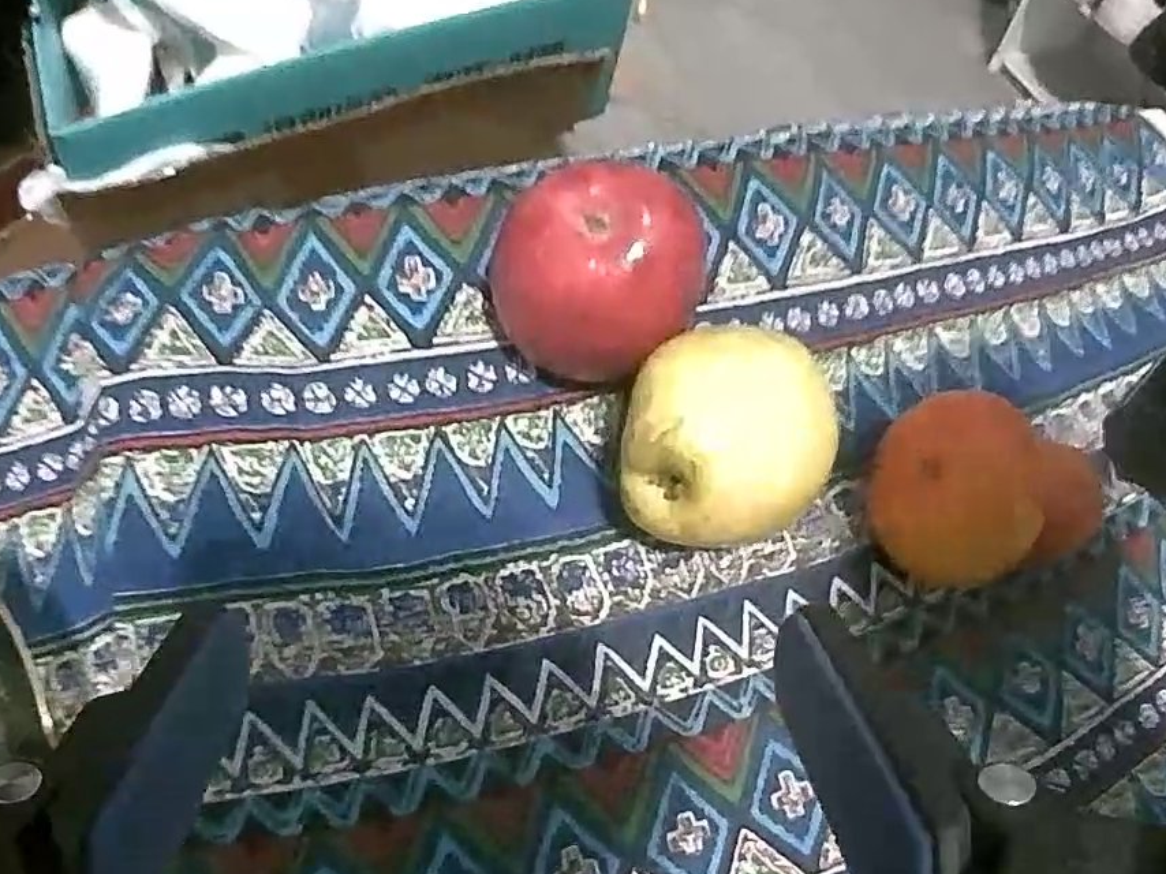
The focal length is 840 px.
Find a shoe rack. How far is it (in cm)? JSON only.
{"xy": [1061, 56], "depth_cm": 94.6}
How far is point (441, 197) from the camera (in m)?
0.312
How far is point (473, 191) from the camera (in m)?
0.314
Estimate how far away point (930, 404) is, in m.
0.259
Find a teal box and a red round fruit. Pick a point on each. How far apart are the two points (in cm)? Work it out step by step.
Teal box: at (576, 18), depth ≈ 46.2 cm
Red round fruit: at (598, 265), depth ≈ 25.1 cm
Difference across the image ≈ 18.2 cm
Depth difference = 46.2 - 25.1 = 21.1 cm
Total distance = sqrt(difference across the image^2 + depth difference^2) = sqrt(18.2^2 + 21.1^2) = 27.9 cm
